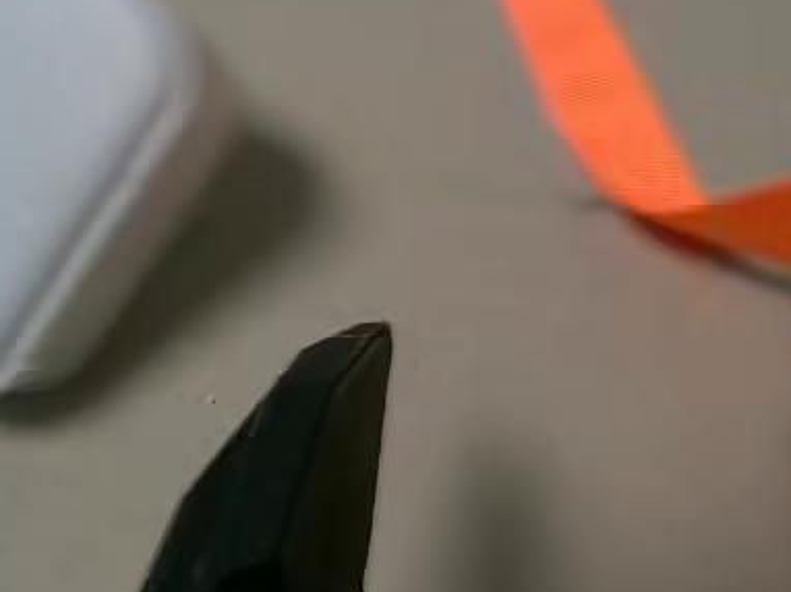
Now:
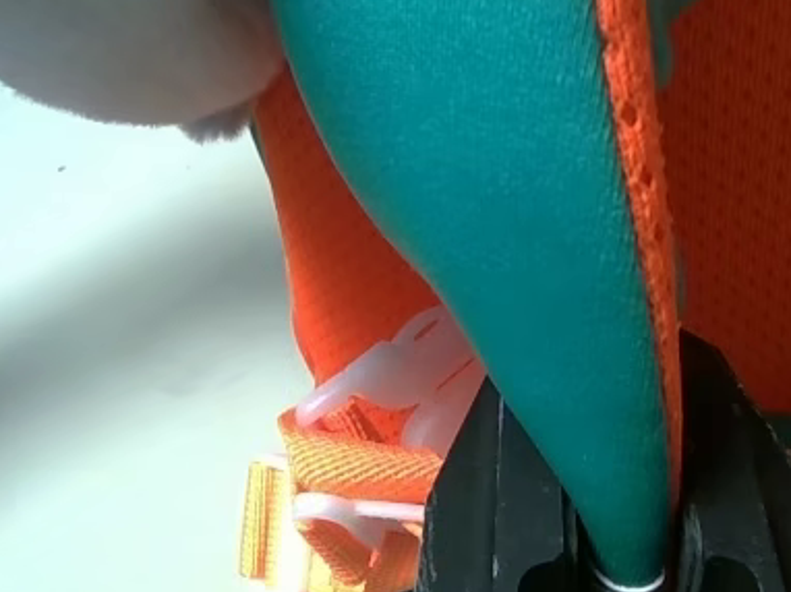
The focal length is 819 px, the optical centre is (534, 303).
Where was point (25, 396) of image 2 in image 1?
out of view
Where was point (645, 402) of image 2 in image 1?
moved
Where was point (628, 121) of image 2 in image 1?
moved
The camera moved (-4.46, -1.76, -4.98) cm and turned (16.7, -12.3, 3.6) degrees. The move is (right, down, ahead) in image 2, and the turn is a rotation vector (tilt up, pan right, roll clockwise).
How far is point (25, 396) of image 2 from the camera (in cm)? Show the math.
Match in image 1: out of view, so can't triangulate
Depth ≈ 33.8 cm
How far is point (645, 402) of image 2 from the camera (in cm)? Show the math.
Match in image 1: it moved, so can't triangulate
Depth ≈ 7.7 cm
